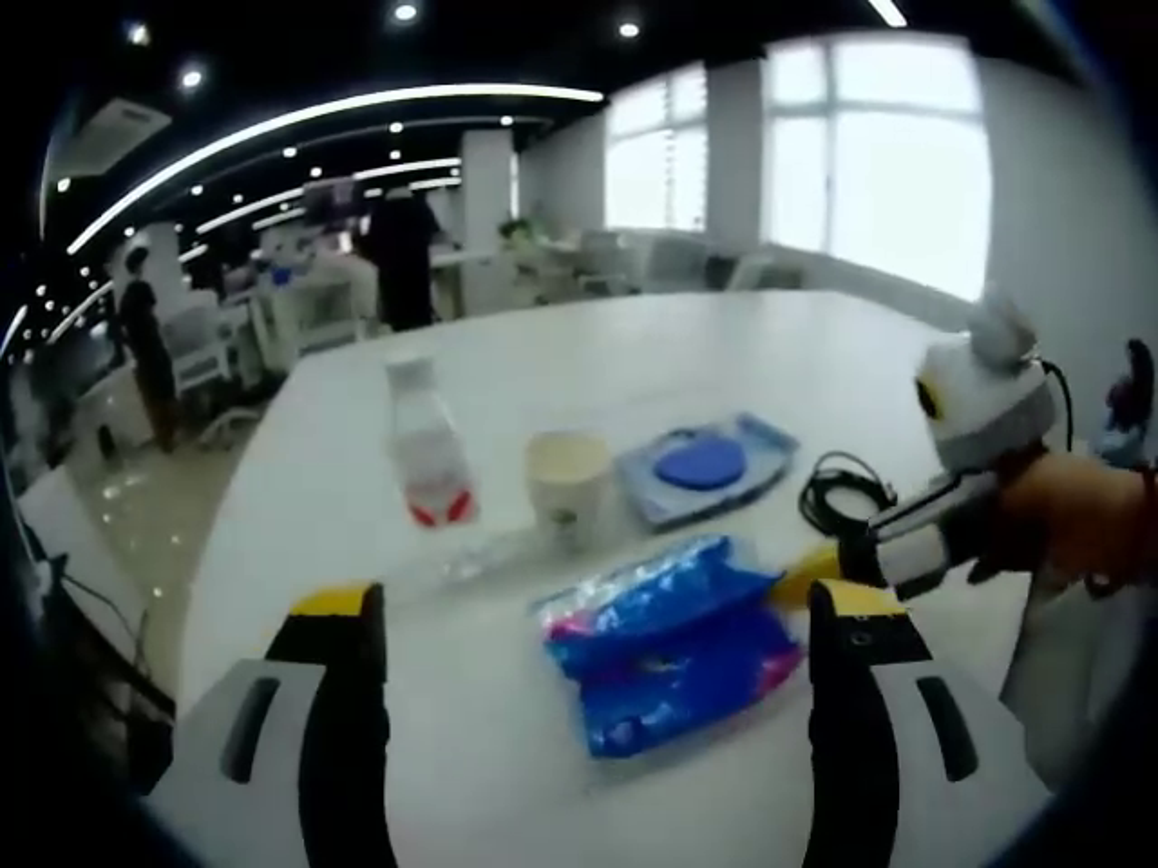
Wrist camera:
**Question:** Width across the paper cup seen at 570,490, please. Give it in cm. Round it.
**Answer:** 6 cm

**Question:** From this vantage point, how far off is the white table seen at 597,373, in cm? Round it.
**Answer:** 62 cm

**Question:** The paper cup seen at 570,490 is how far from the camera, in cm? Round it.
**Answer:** 26 cm

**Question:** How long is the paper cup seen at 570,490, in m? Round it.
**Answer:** 0.09 m

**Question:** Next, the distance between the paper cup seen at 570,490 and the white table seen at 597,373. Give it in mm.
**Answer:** 381 mm

